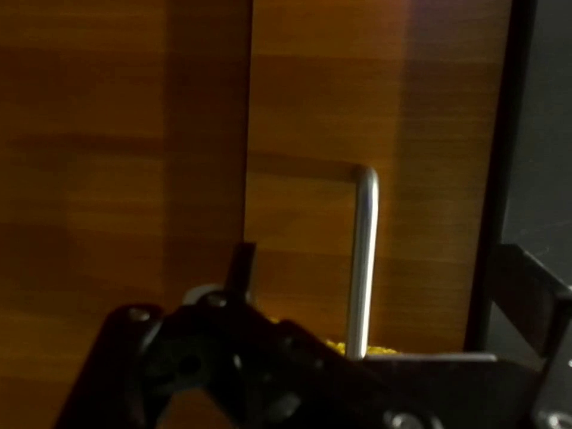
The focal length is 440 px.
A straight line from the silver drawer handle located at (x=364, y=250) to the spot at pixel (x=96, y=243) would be 6 inches long.
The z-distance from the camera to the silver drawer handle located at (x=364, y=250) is 8 inches.
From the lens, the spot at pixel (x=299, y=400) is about 3 inches away.
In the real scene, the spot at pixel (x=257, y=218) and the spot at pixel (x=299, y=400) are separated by 5 inches, point to point.
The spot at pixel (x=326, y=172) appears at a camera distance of 8 inches.
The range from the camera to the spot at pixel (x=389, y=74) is 8 inches.
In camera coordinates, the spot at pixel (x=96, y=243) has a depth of 9 inches.
